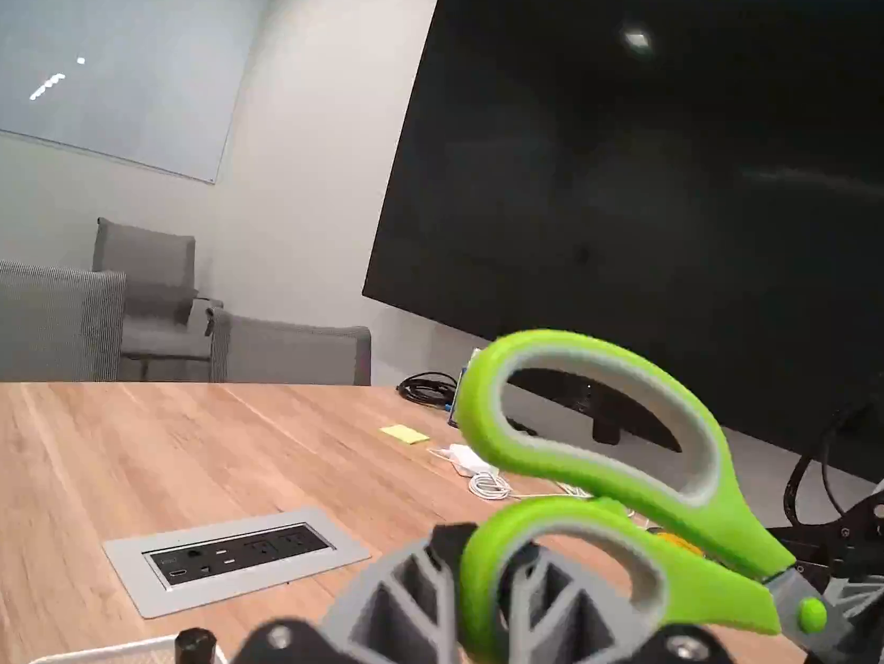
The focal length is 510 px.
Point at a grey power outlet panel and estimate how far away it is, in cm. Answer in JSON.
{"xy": [235, 560], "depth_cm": 49.1}
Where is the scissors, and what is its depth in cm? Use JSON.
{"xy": [735, 508], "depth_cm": 12.8}
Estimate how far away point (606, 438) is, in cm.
116.6
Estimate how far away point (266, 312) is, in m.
2.067
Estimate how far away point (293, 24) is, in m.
2.044
